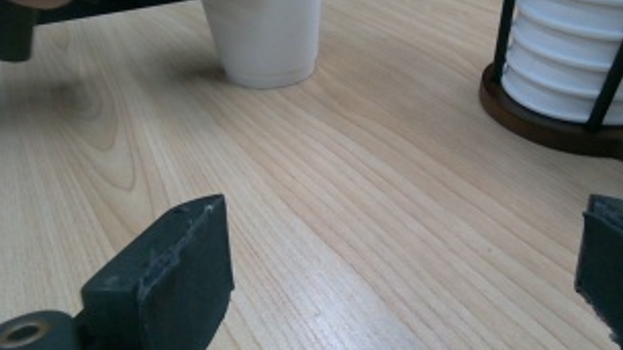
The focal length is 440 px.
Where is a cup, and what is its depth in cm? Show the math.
Position in the image: (264, 23)
Edge pixels: (207, 17), (319, 17)
Size in the image = 319 - 207 = 112 px
Real size ≈ 6.5 cm
Depth = focal length * real size / size in the image = 440 * 6.5 / 112 = 25.5 cm
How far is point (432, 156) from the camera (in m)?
0.223
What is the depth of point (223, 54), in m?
0.272
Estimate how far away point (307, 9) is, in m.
0.257
